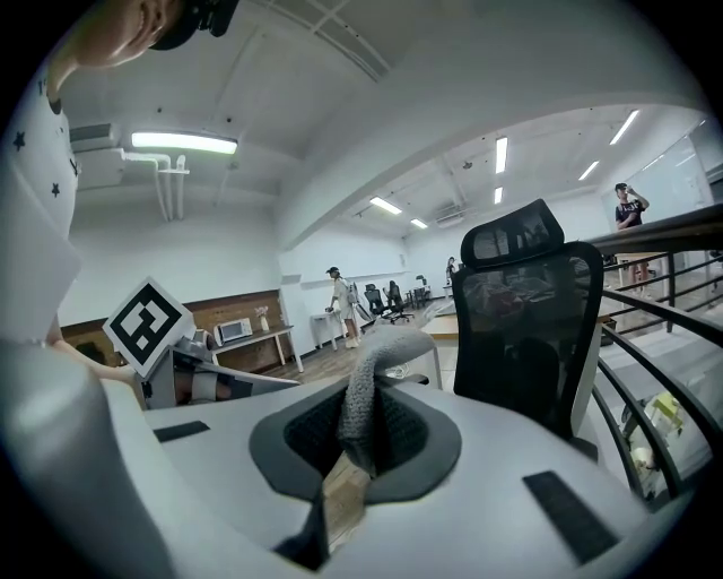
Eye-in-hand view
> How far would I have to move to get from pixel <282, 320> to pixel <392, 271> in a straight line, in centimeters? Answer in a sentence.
The real-world distance between pixel <282, 320> and pixel <392, 271> is approximately 397.8 centimeters.
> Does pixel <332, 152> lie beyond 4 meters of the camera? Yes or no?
No
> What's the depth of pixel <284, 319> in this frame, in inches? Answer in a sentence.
The distance from the camera to pixel <284, 319> is 118.8 inches.
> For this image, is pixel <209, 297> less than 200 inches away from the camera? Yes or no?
Yes
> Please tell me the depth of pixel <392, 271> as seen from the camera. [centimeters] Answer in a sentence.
Seen from the camera, pixel <392, 271> lies at a depth of 583.1 centimeters.
